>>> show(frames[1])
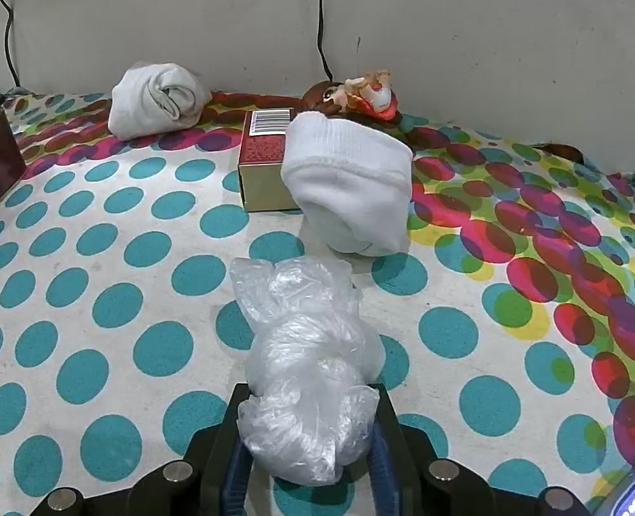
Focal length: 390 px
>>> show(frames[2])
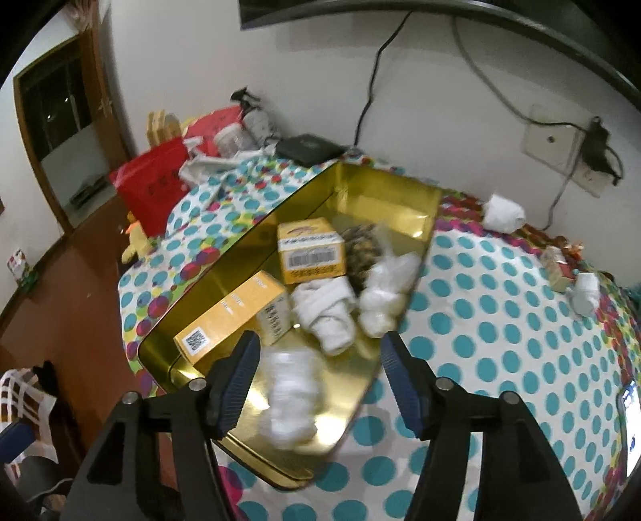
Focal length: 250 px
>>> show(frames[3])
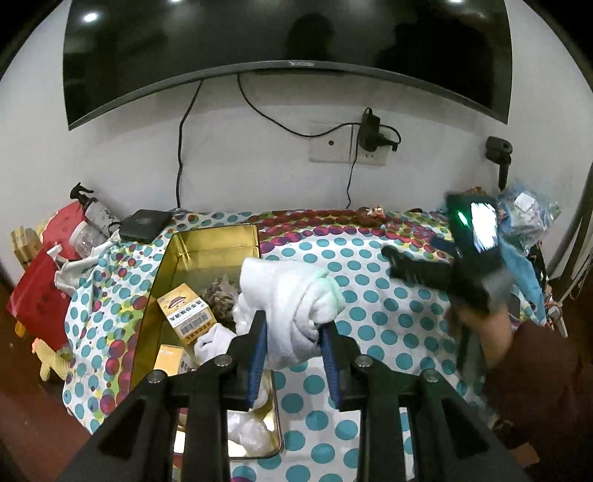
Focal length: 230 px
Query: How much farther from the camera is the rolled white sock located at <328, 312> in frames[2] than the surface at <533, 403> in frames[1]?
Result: 0.057 meters
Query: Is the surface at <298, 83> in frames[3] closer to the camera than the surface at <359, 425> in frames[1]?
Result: no
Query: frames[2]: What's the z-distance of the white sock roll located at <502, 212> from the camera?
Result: approx. 0.264 meters
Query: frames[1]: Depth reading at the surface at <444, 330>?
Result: approx. 0.146 meters
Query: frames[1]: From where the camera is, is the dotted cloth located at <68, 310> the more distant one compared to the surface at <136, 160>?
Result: no
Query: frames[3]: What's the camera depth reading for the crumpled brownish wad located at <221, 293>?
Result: approx. 0.263 meters
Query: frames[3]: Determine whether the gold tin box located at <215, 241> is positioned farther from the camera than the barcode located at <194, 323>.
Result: yes
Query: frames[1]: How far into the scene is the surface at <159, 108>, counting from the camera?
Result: approx. 0.229 meters
